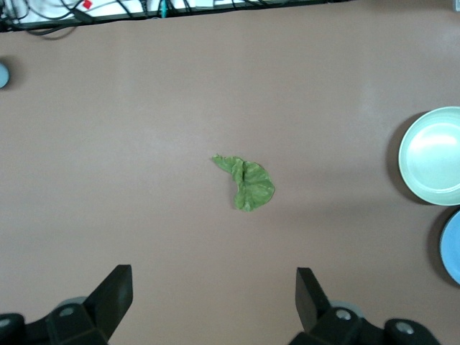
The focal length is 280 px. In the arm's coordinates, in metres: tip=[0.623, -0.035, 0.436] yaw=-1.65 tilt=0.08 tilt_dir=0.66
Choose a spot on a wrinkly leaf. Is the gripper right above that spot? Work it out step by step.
Wrinkly leaf: at (256, 188)
Going straight down, the gripper lands at: (239, 199)
Gap right in the image ≈ 0.036 m
Gap up in the image ≈ 0.022 m
Image right, in the arm's axes = (cos(yaw), sin(yaw)) = (cos(-1.65), sin(-1.65)) = (-0.079, -0.997)
Image up, in the arm's axes = (-sin(yaw), cos(yaw)) = (0.997, -0.079)
Move = gap right · image right + gap up · image up = 0.036 · (-0.079, -0.997) + 0.022 · (0.997, -0.079) = (0.019, -0.038) m
New position = tip + move = (0.623, -0.035) + (0.019, -0.038) = (0.642, -0.073) m
Length of the move = √(0.019² + (-0.038)²) = 0.042 m
Lined up (within 0.02 m)? 0.042 ≥ 0.02, so no
